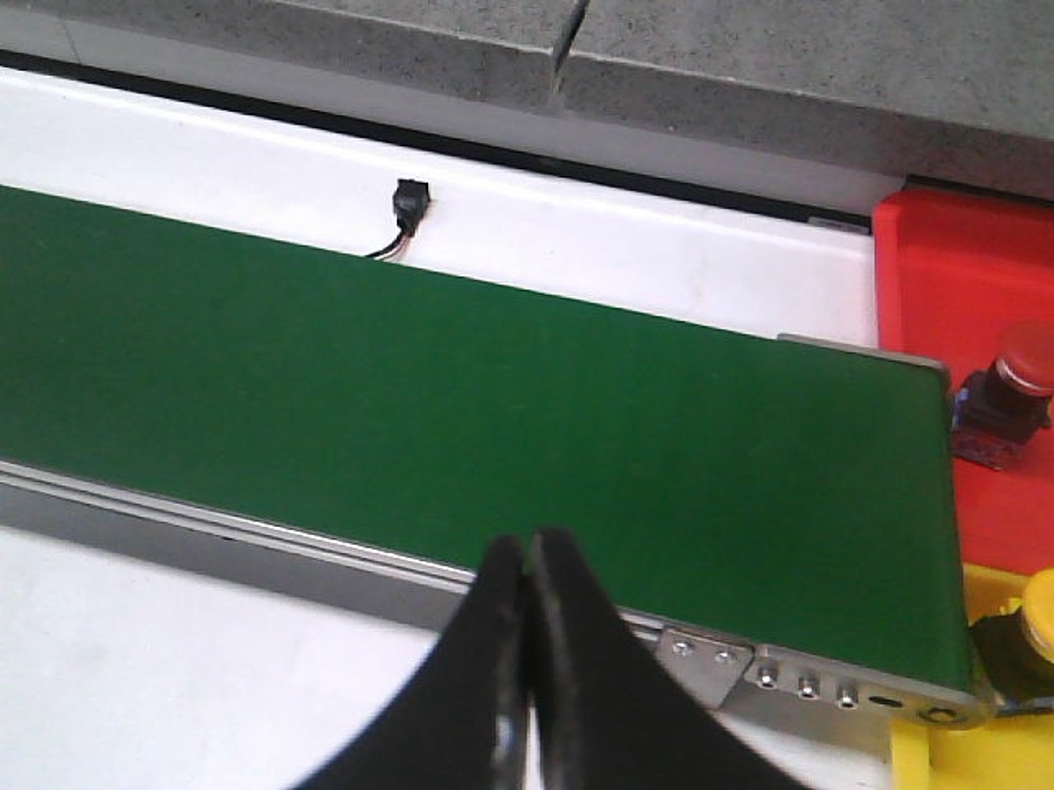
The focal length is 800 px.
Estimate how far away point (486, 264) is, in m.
0.49
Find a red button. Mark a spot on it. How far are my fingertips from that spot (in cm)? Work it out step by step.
Where the fingertips would meet: at (537, 597), depth ≈ 11.7 cm
Red button: at (1026, 344), depth ≈ 36.3 cm
Forward = object depth - fingertip depth = 36.3 - 11.7 = 24.6 cm
Right of the fingertips ≈ 21.9 cm
Down from the fingertips ≈ -4.7 cm
Distance = √(forward² + right² + down²) = √(24.6² + 21.9² + (-4.7)²) = 33.3 cm
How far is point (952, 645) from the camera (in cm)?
28.6
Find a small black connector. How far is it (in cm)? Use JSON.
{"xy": [412, 198], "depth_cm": 50.0}
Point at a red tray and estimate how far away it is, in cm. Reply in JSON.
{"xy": [964, 264], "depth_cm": 49.1}
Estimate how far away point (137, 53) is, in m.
0.56
